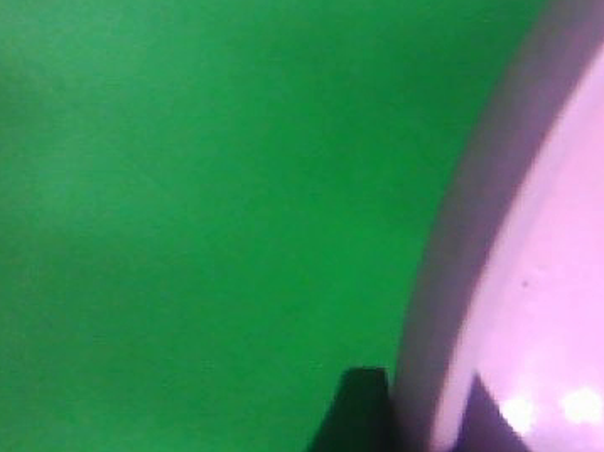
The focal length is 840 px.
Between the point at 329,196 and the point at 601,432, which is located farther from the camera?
the point at 329,196

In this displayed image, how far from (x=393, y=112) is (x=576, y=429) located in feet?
0.449

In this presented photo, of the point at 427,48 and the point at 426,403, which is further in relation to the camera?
the point at 427,48

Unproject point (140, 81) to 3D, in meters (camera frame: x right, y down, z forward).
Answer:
(-0.040, -0.036, 0.215)

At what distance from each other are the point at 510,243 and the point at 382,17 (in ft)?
0.538

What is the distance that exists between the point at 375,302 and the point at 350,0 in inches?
3.88

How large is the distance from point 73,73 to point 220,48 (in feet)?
0.119

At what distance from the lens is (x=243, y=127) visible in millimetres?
232

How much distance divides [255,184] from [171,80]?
1.56 inches

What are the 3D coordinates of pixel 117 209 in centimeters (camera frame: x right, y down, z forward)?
(-4.8, -0.4, 22.8)

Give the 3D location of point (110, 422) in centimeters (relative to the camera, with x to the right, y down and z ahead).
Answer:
(-5.5, 5.7, 25.6)

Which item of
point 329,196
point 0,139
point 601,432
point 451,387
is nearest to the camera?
point 451,387

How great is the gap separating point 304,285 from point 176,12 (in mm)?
93

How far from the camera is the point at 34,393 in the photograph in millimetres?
242

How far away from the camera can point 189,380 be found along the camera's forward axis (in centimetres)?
26.1

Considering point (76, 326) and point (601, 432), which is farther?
point (76, 326)

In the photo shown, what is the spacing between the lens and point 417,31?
23.9cm

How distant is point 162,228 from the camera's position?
0.772ft

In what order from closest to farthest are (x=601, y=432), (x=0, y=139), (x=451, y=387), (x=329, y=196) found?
1. (x=451, y=387)
2. (x=601, y=432)
3. (x=0, y=139)
4. (x=329, y=196)

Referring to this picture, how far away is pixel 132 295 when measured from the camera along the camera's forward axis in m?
0.241

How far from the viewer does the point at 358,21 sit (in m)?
0.231

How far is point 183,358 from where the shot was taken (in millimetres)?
257

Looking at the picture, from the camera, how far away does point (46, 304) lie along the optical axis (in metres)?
0.232
